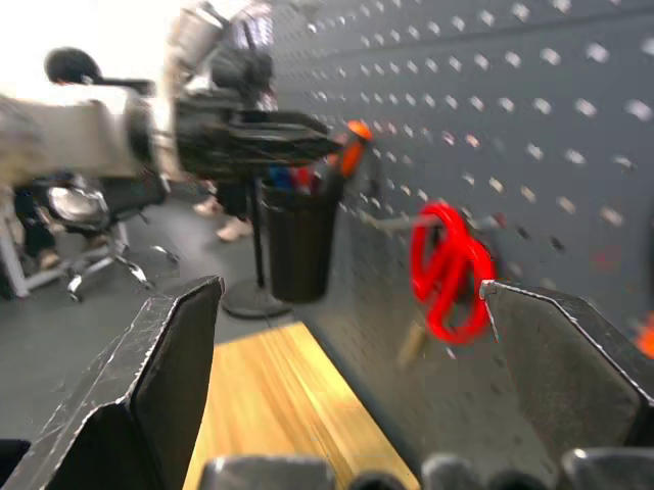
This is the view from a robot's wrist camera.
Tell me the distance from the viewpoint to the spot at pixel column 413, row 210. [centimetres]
32.7 centimetres
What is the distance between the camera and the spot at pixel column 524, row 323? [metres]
0.088 metres
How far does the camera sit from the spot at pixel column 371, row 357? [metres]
0.450 metres
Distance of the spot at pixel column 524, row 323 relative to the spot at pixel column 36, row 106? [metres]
0.332 metres
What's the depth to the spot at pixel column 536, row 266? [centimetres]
22.8 centimetres
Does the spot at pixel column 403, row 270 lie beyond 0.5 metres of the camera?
No
